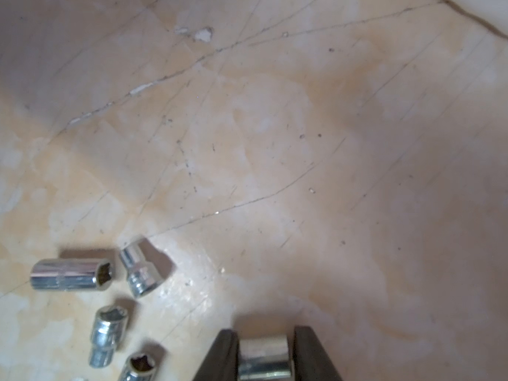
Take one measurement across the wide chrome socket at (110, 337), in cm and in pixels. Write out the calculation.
True size ≈ 1.1 cm
Edges: (91, 333), (121, 340)
Size in pixels = √((121 - 91)² + (340 - 333)²) = 31 px
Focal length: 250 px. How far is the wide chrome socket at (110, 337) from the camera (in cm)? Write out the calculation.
Distance from the camera = focal length · true size / size in pixels = 250 · 1.1 / 31 = 8.9 cm
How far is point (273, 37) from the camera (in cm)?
10.1
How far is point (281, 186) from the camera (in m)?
0.101
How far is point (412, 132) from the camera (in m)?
0.099
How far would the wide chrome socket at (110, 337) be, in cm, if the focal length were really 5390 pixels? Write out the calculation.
Distance from the camera = focal length · true size / size in pixels = 5390 · 1.1 / 31 = 191.3 cm
